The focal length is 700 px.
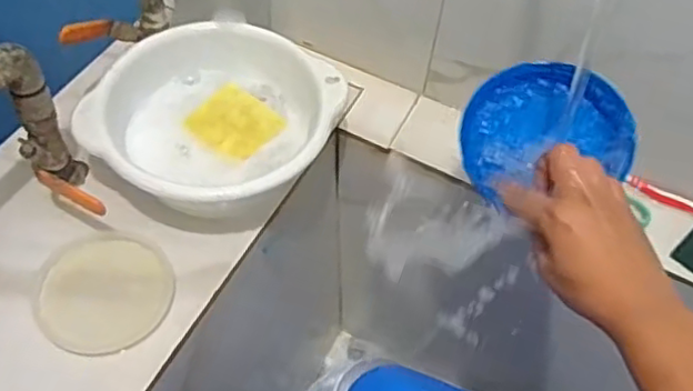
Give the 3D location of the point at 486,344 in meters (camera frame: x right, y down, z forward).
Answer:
(0.190, 0.202, 0.941)

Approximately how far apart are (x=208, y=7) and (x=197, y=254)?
261 mm

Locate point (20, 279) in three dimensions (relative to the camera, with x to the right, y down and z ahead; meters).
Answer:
(-0.275, 0.071, 0.589)

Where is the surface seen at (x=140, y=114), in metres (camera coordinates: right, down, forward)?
(-0.196, -0.076, 0.661)

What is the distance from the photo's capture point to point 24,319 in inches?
22.53

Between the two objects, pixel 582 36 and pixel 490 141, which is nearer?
pixel 490 141

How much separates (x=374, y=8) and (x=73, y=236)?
0.356m

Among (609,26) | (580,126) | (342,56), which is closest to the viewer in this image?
(580,126)

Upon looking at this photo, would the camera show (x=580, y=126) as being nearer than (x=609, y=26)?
Yes

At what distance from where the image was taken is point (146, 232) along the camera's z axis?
0.625 m

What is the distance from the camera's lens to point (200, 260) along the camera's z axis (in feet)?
2.007

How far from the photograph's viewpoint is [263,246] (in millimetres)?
656

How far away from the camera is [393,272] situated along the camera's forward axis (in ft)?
1.671

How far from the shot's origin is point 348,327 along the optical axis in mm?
1051

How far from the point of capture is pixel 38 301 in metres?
0.581

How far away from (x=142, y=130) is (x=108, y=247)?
112mm

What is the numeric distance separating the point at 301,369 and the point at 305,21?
472mm

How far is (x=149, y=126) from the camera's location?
0.649 meters

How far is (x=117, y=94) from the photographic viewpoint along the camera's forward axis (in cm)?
64.2

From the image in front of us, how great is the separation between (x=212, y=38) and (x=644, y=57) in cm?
39.4

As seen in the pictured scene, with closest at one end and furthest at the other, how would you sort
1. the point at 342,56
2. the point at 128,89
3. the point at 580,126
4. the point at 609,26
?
the point at 580,126, the point at 609,26, the point at 128,89, the point at 342,56

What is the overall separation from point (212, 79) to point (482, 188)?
313 millimetres

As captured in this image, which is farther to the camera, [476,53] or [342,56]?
[342,56]
